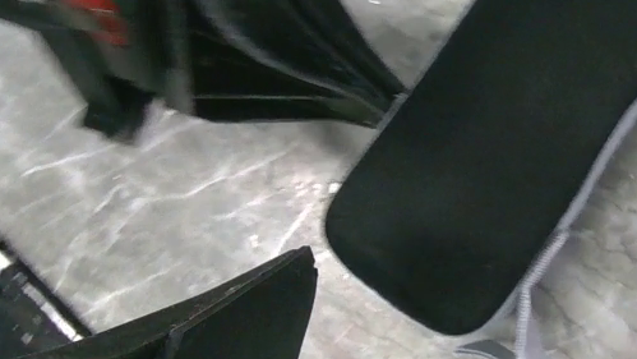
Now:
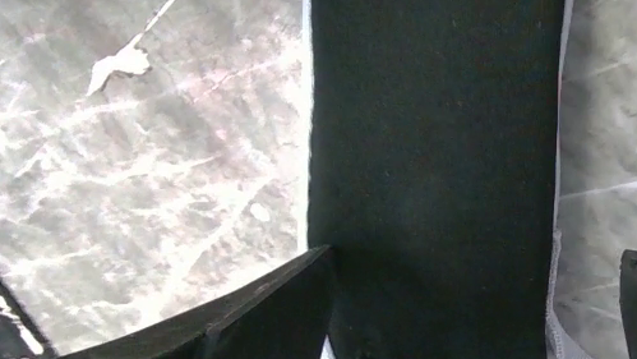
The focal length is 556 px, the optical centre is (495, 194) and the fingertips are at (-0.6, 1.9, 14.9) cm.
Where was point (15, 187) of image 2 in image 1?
[95, 222]
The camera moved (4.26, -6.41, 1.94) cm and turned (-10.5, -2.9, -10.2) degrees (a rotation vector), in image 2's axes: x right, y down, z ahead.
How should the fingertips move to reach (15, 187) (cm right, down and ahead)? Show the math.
Same point in image 1: (95, 222)
Lens distortion: small
Without the rotation = (95, 222) rotated by (10.5, 2.9, 10.2) degrees = (139, 53)
Disparity in y = 53 − 187 = -134 px
Pixels from centre = 53 − 194 = -141 px
Depth = (focal length × move down − pixels from centre × move ahead) ÷ disparity = (556 × (-6.41) − (-141) × 1.94) ÷ (-134) = (-3563.96 − (-273.54)) ÷ (-134) = -3290.42 ÷ (-134) = 24.6 cm
Right of the camera ≈ -21.5 cm
Down from the camera ≈ -0.3 cm
Offset = (right, down, depth) − fingertips = (-21.5, -0.3, 24.6) − (-0.6, 1.9, 14.9) = (-20.9, -2.2, 9.7) cm
Between the fingers? no
